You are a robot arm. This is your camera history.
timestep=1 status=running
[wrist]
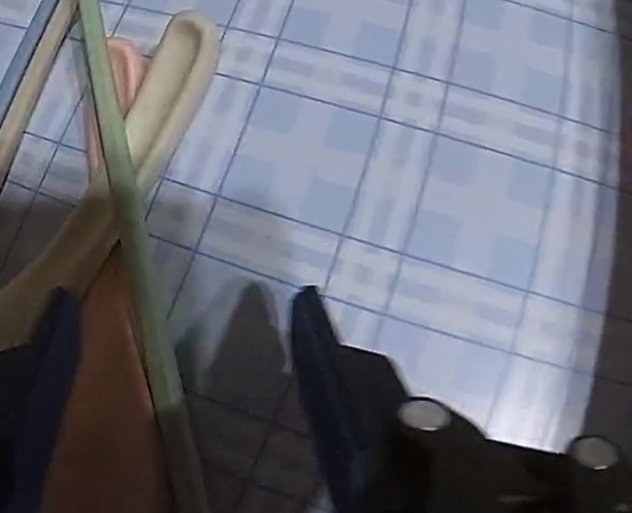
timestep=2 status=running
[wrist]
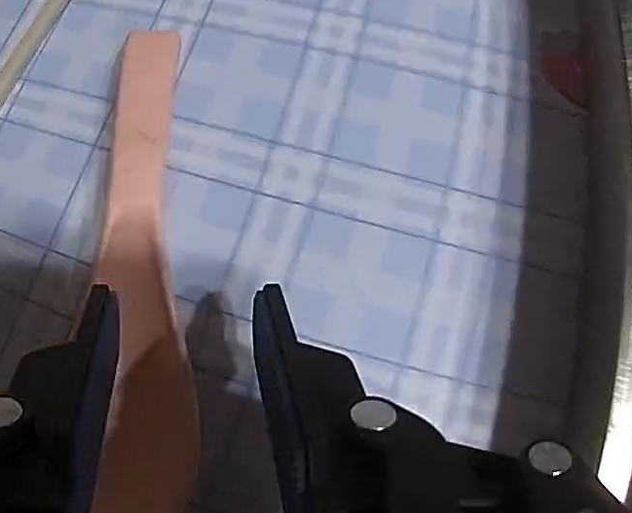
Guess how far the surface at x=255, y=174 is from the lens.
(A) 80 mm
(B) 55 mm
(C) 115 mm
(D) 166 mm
D
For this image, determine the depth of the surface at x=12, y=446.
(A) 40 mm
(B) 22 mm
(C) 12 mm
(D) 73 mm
D
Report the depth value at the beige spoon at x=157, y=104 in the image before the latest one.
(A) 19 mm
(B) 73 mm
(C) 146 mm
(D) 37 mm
C
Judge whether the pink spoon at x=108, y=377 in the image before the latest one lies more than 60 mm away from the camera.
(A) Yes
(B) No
A
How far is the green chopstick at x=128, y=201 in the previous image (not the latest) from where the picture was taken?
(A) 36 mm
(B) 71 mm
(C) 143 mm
C
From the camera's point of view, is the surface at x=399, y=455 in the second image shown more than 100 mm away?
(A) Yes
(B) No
B
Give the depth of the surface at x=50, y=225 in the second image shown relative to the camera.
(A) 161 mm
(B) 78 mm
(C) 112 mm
A
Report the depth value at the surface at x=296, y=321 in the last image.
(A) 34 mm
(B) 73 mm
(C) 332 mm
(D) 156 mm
D
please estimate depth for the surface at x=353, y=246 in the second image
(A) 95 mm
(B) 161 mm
B
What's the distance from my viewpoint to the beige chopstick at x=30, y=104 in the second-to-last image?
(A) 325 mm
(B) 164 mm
B
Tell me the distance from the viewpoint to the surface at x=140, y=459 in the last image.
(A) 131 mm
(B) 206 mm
A
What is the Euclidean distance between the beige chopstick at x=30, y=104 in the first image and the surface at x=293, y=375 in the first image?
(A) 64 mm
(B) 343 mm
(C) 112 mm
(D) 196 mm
C
